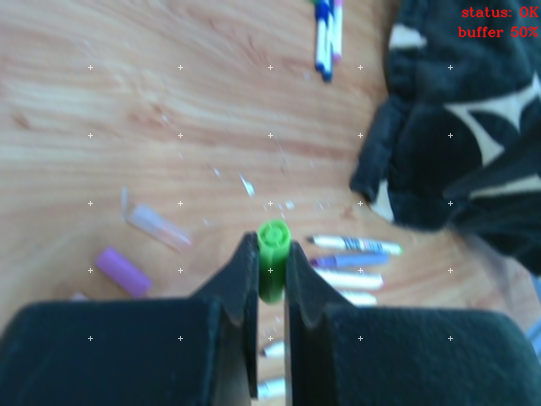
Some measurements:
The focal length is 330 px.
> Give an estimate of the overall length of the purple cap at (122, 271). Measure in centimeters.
3.2
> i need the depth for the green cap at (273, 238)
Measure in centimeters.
11.8
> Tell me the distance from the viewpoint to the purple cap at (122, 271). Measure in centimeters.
17.7
